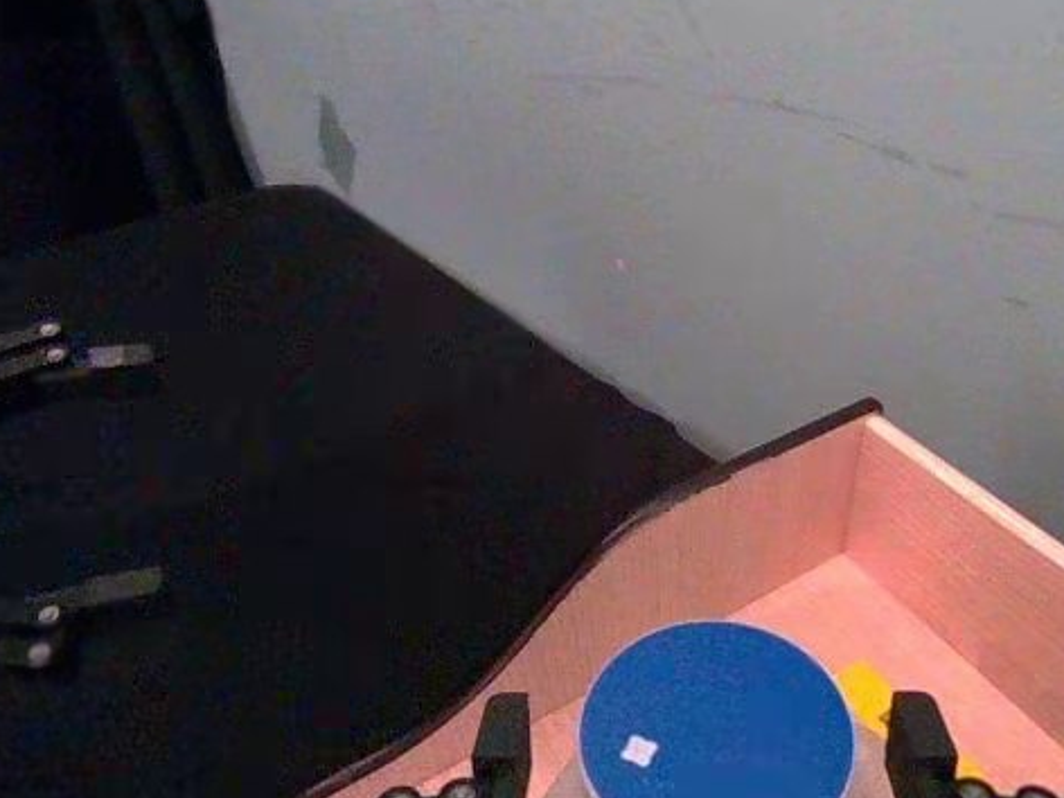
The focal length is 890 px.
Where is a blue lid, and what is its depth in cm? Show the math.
Pixel: (717, 740)
Opposite edges: (580, 742), (855, 742)
Apparent span = 855 - 580 = 275 px
Real span ≈ 4.4 cm
Distance from the camera = focal length * real span / apparent span = 890 * 4.4 / 275 = 14.2 cm
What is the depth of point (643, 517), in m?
0.220
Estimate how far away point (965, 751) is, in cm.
22.8
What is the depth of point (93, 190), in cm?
78.5
